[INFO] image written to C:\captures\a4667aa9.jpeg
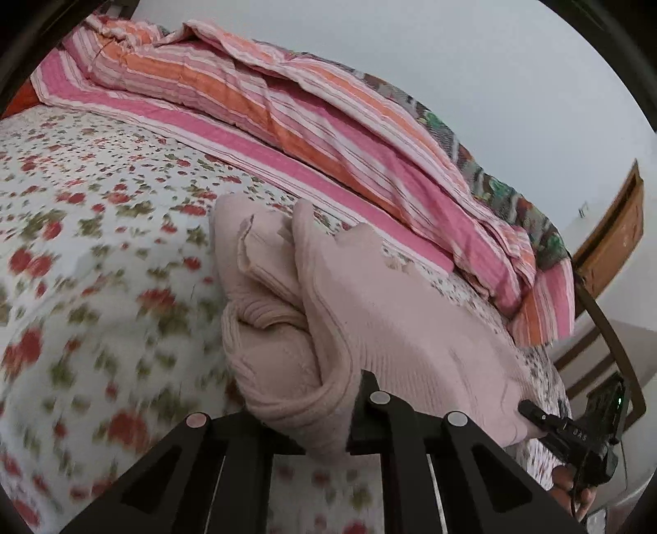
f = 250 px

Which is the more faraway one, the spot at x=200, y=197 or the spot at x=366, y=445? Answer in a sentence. Of the pair the spot at x=200, y=197 and the spot at x=366, y=445, the one farther out is the spot at x=200, y=197.
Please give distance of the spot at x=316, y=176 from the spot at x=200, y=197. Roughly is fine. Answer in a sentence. The straight-line distance between the spot at x=316, y=176 and the spot at x=200, y=197 is 10 inches.
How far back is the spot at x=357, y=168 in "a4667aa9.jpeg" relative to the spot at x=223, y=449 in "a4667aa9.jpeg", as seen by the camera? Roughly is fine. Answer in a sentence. The range offset of the spot at x=357, y=168 in "a4667aa9.jpeg" beyond the spot at x=223, y=449 in "a4667aa9.jpeg" is 13 inches.
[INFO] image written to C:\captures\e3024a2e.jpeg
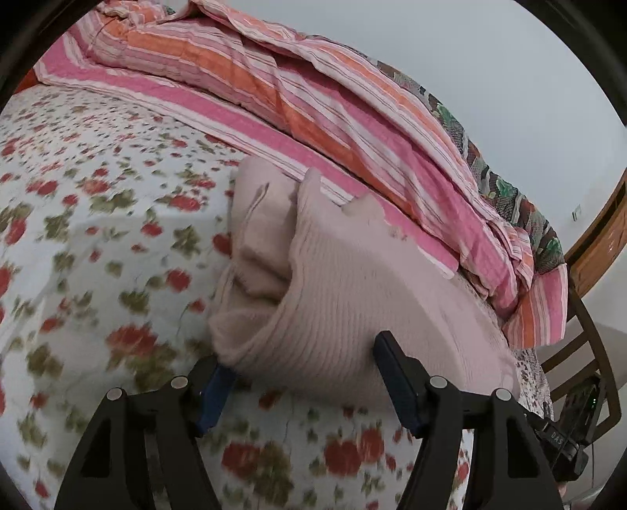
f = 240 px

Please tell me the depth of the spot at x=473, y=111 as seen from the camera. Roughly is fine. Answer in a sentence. The picture puts the spot at x=473, y=111 at a depth of 17 inches.
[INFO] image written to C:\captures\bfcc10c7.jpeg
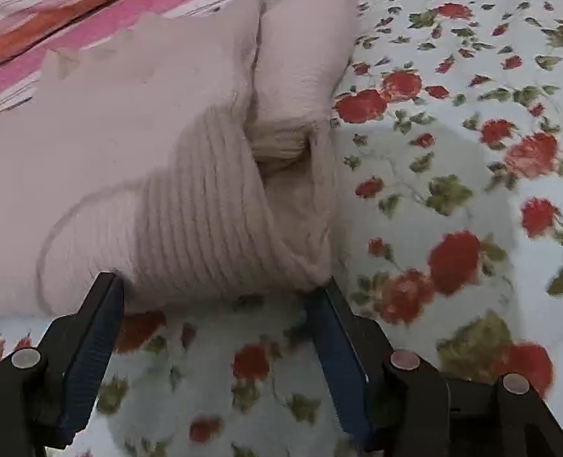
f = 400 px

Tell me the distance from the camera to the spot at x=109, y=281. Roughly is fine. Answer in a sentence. The spot at x=109, y=281 is at a depth of 4 inches.
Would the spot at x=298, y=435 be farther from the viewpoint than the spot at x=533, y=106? no
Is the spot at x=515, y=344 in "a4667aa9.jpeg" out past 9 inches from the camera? yes
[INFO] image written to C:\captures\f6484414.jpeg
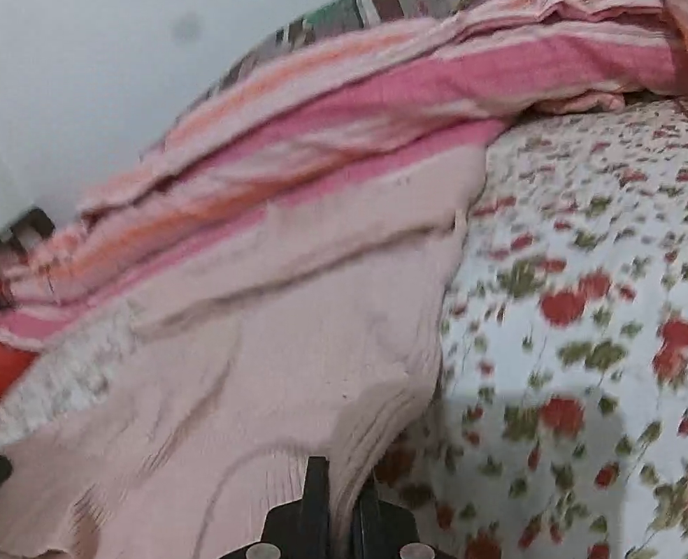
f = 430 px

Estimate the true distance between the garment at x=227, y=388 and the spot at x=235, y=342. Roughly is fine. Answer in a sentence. The distance from the garment at x=227, y=388 to the spot at x=235, y=342 is 2 inches.
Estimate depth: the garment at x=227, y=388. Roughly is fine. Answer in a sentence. From the viewpoint of this photo, the garment at x=227, y=388 is 11 inches away.
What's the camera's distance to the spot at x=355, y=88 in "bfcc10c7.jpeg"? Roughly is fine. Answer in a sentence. The camera is separated from the spot at x=355, y=88 in "bfcc10c7.jpeg" by 7 inches.
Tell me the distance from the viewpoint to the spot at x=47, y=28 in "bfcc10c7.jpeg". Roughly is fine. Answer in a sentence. The camera is separated from the spot at x=47, y=28 in "bfcc10c7.jpeg" by 15 inches.
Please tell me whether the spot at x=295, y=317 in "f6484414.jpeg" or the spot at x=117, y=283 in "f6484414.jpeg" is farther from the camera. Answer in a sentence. For the spot at x=295, y=317 in "f6484414.jpeg" versus the spot at x=117, y=283 in "f6484414.jpeg", the deeper object is the spot at x=117, y=283 in "f6484414.jpeg".
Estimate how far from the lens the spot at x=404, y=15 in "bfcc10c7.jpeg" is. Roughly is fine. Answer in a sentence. Relative to the camera, the spot at x=404, y=15 in "bfcc10c7.jpeg" sits at a depth of 8 inches.
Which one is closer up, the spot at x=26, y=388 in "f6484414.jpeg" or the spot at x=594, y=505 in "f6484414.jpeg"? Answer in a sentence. Of the spot at x=26, y=388 in "f6484414.jpeg" and the spot at x=594, y=505 in "f6484414.jpeg", nearest the camera position is the spot at x=594, y=505 in "f6484414.jpeg".
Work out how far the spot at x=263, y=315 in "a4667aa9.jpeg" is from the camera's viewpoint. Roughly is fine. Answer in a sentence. By my estimate, the spot at x=263, y=315 in "a4667aa9.jpeg" is 4 inches from the camera.
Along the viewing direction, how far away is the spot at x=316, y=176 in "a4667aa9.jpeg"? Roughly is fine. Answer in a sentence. By my estimate, the spot at x=316, y=176 in "a4667aa9.jpeg" is 16 inches from the camera.
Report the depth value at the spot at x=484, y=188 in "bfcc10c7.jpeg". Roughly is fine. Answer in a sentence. The z-distance from the camera to the spot at x=484, y=188 in "bfcc10c7.jpeg" is 5 inches.
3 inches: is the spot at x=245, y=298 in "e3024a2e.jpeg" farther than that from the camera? yes
